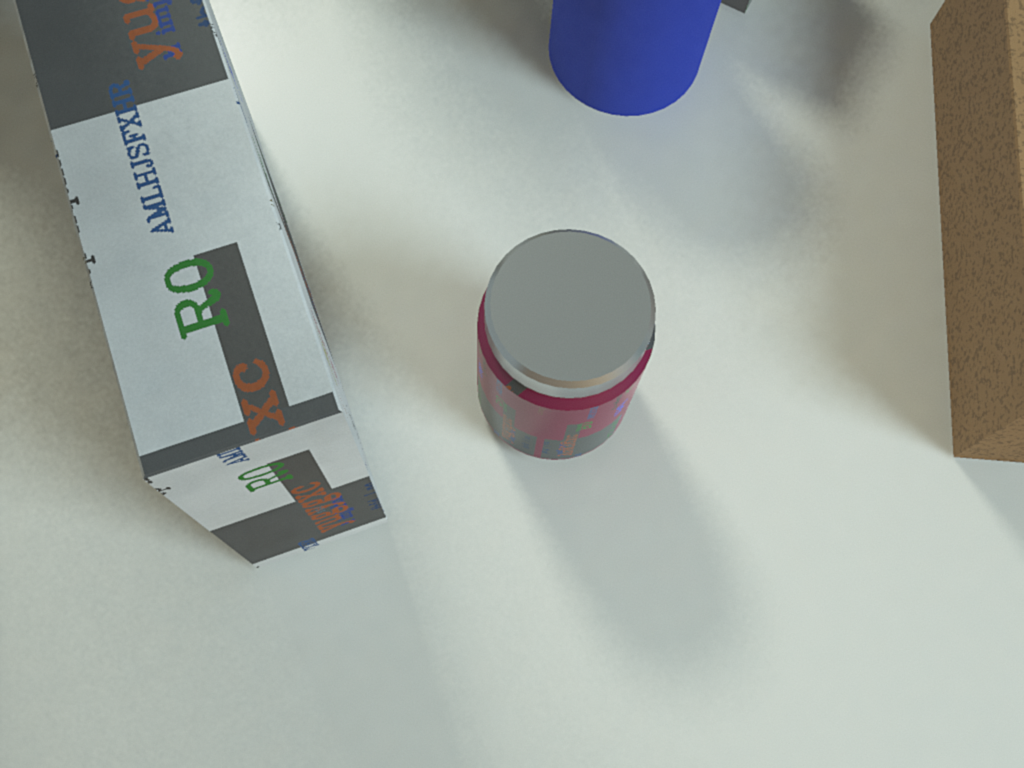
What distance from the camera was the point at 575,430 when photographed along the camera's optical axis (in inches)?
16.47

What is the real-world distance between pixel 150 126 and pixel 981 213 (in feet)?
1.108

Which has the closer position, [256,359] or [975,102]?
[256,359]

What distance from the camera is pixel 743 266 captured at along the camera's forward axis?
19.61 inches

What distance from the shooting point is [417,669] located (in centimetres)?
43.8

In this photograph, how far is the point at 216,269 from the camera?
31.5 cm

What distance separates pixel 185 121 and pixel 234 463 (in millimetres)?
106

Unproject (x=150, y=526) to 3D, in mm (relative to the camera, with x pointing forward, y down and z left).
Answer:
(453, 59, 151)

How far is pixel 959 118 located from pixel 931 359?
11.2 cm

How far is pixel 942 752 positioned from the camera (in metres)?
0.434

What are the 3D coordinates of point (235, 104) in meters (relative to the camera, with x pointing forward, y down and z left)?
(0.332, -0.086, 0.085)

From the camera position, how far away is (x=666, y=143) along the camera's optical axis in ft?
1.697

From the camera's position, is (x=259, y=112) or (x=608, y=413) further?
(x=259, y=112)

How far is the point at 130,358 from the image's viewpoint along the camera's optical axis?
0.306 m

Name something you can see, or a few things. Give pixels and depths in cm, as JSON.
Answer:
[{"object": "jar", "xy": [563, 342], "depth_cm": 37.9}]

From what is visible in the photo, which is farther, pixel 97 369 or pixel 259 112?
pixel 259 112

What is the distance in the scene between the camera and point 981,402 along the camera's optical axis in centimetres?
44.8

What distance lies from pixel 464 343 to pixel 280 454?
175 millimetres
